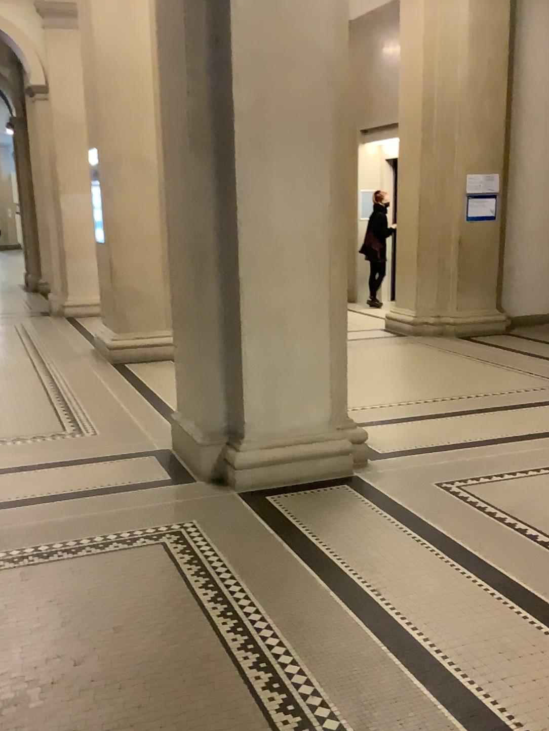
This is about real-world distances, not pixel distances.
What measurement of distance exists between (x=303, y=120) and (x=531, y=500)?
2.27 meters

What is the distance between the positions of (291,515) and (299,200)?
164 cm

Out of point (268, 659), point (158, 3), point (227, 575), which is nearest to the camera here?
point (268, 659)

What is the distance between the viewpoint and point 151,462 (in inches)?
189

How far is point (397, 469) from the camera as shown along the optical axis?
4.63m

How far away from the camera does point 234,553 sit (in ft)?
11.6

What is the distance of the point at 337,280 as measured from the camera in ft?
15.1

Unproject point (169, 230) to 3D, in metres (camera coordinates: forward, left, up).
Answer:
(4.49, 0.58, 0.74)

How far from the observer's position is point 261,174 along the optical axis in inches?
165

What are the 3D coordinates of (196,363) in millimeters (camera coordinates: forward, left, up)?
(4670, 450, 9)

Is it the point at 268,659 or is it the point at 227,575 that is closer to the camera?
the point at 268,659

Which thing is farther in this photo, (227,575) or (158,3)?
(158,3)

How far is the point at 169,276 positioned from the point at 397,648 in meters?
2.61

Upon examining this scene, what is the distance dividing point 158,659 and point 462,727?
1.02 meters

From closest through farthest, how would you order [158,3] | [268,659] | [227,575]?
[268,659]
[227,575]
[158,3]

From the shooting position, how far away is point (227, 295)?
4290 mm

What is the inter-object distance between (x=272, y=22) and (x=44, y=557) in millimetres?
2784

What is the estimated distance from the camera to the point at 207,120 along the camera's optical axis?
4265 mm

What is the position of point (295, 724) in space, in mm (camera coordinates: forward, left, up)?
(2317, -61, -1050)

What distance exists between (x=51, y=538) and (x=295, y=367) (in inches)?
61.6

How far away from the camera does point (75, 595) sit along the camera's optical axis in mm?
3155

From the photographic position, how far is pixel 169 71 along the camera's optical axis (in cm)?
424

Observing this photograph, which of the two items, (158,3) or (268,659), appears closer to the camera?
(268,659)
